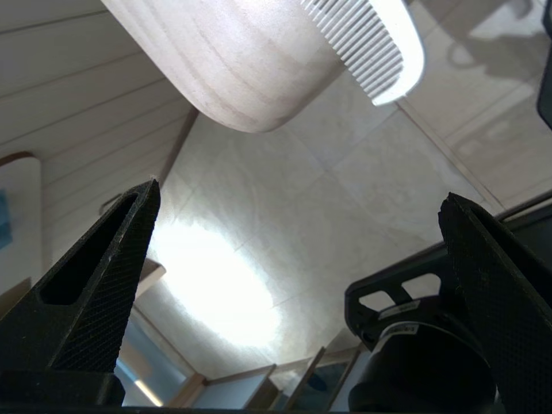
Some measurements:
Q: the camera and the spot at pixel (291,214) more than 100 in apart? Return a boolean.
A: False
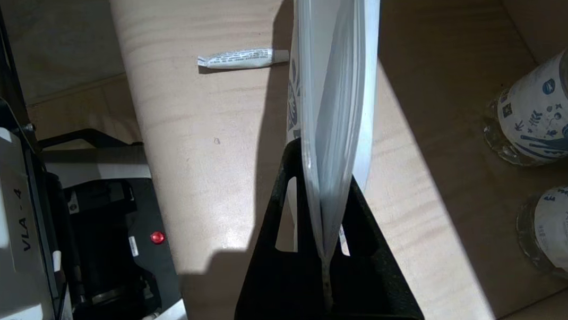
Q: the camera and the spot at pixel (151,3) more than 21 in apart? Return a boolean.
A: False
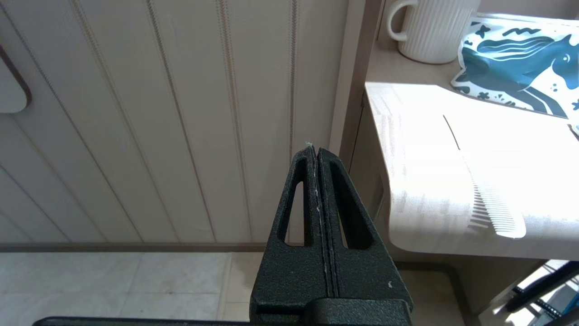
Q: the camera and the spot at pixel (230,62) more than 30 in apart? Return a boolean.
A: False
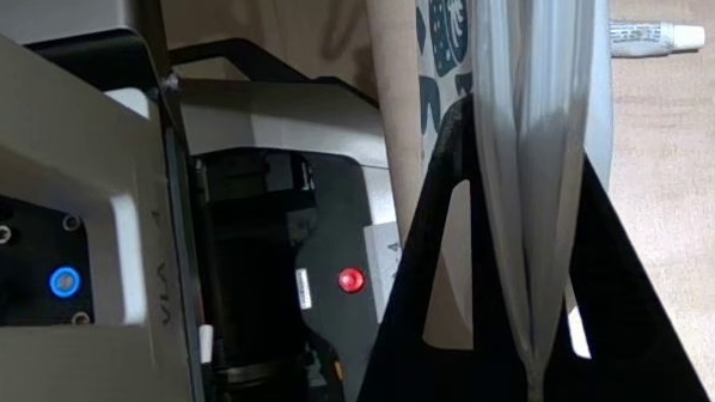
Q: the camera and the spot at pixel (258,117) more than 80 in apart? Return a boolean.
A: False
